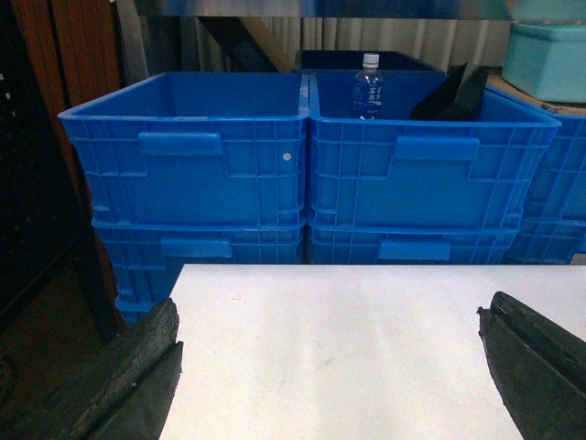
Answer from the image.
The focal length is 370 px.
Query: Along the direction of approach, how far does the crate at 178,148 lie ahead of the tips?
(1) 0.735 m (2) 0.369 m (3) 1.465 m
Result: (2)
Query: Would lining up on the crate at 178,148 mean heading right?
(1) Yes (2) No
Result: (2)
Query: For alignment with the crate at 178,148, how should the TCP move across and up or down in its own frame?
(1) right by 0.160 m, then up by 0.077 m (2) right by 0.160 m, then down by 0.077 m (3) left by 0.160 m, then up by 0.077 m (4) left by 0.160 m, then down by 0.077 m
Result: (4)
